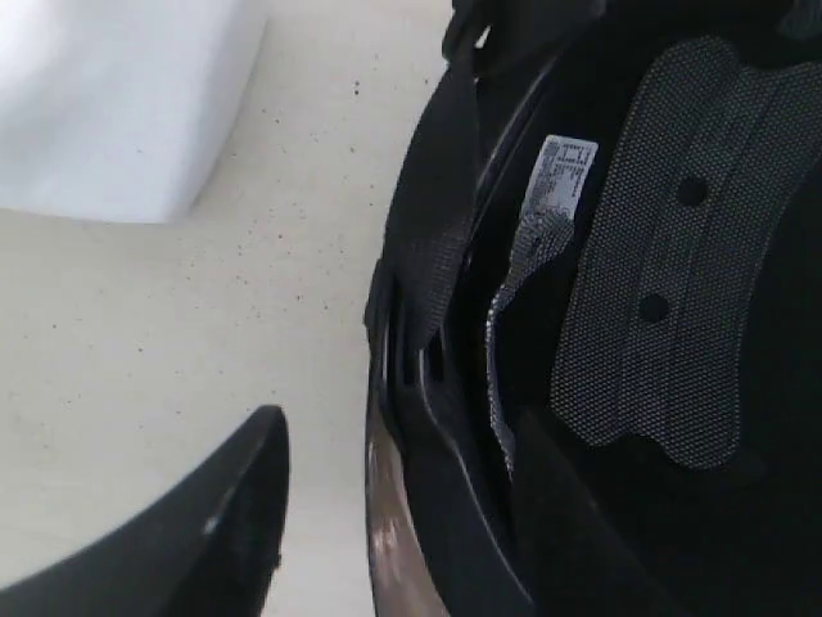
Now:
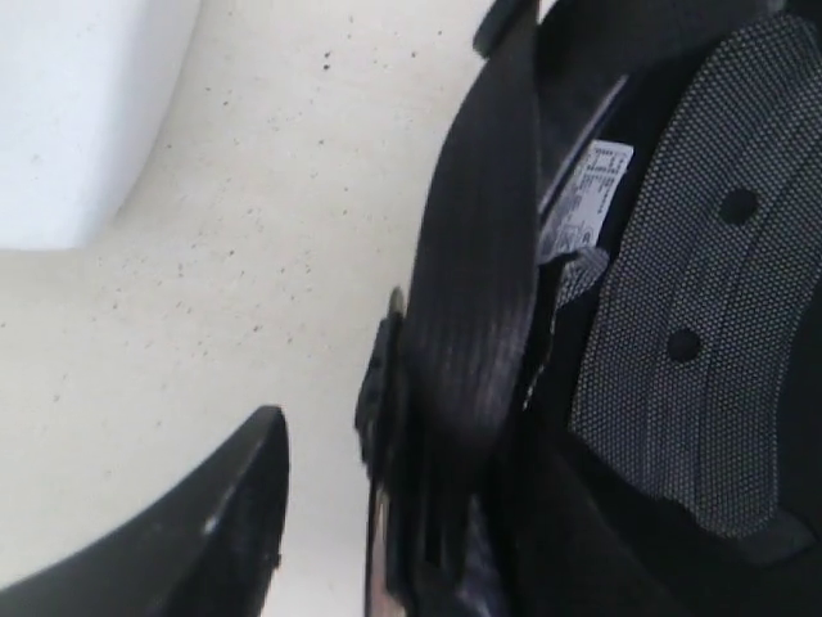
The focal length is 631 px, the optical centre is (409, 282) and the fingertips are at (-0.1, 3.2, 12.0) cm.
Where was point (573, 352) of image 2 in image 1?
[557, 314]
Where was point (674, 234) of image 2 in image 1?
[638, 214]
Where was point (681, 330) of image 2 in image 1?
[650, 295]
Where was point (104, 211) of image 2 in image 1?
[184, 196]
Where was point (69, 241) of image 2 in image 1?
[157, 217]
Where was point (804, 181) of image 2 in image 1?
[744, 168]
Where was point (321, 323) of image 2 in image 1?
[351, 294]
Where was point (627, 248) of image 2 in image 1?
[598, 225]
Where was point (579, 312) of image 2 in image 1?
[561, 279]
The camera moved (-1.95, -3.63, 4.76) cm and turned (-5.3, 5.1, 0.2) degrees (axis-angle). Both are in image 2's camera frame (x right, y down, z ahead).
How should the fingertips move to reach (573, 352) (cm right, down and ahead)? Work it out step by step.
Same point in image 1: (557, 314)
Lens distortion: small
Without the rotation = (557, 314) rotated by (5.3, -5.1, -0.2) degrees = (499, 255)
Parallax in y = 255 - 352 = -97 px
Pixels from centre = 255 - 282 = -27 px
Depth = (focal length * move down - pixels from centre * move ahead) / parallax = (631 * (-3.63) - (-27) * 4.76) / (-97) = (-2290.53 - (-128.52)) / (-97) = -2162.01 / (-97) = 22.3 cm
Right of the camera = (x - centre x) * depth / focal length = (573 - 409) * 22.3 / 631 = 5.8 cm
Down from the camera = (y - centre y) * depth / focal length = (352 - 282) * 22.3 / 631 = 2.5 cm
From the fingertips = (right, down, depth) - fingertips = (5.8, 2.5, 22.3) - (-0.1, 3.2, 12.0) = (5.9, -0.7, 10.3) cm
Between the fingers? no
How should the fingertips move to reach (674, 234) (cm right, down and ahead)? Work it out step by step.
Same point in image 1: (638, 214)
Lens distortion: small
Without the rotation = (638, 214) rotated by (5.3, -5.1, -0.2) degrees = (579, 156)
Parallax in x = 579 - 674 = -95 px
Pixels from centre = 579 - 409 = 170 px
Depth = (focal length * move right - pixels from centre * move ahead) / parallax = (631 * (-1.95) - 170 * 4.76) / (-95) = (-1230.45 - 809.2) / (-95) = -2039.65 / (-95) = 21.5 cm
Right of the camera = (x - centre x) * depth / focal length = (674 - 409) * 21.5 / 631 = 9.0 cm
Down from the camera = (y - centre y) * depth / focal length = (234 - 282) * 21.5 / 631 = -1.6 cm
From the fingertips = (right, down, depth) - fingertips = (9.0, -1.6, 21.5) - (-0.1, 3.2, 12.0) = (9.1, -4.8, 9.5) cm
Between the fingers? no
